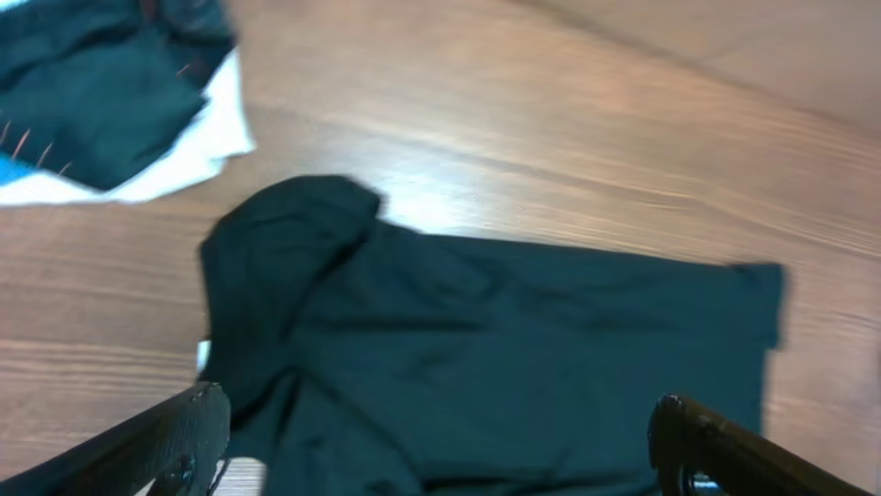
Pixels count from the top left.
1. how far r the fingers from the shirt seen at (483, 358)
A. 35.5 cm B. 67.0 cm C. 126.4 cm
A
